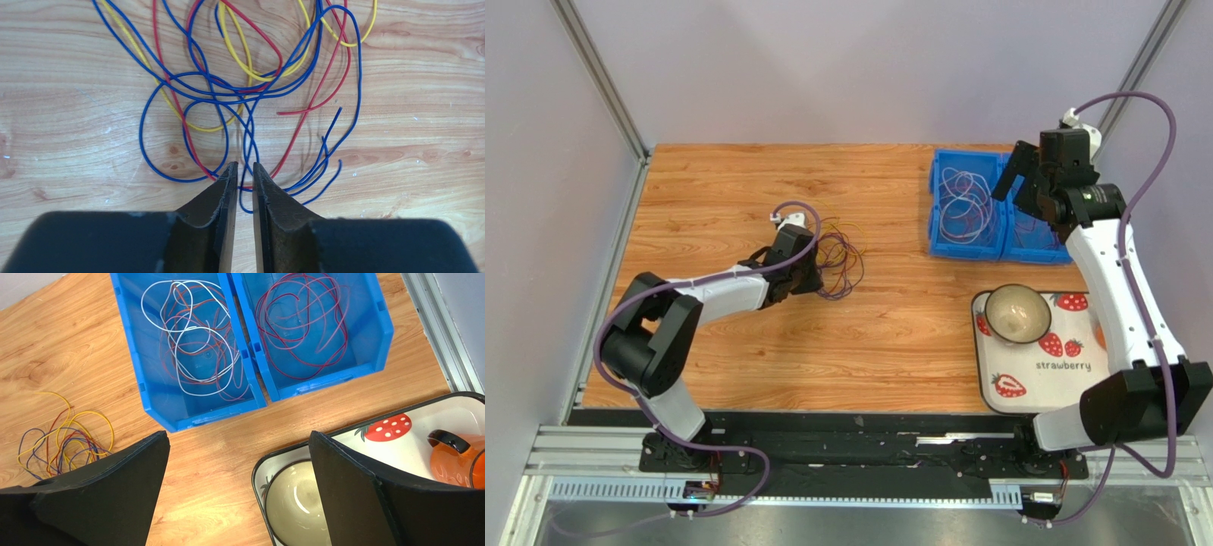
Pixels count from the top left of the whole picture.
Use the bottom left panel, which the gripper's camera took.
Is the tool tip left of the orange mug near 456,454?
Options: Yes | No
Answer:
Yes
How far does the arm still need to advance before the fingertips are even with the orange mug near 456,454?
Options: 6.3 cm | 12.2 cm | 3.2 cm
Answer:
6.3 cm
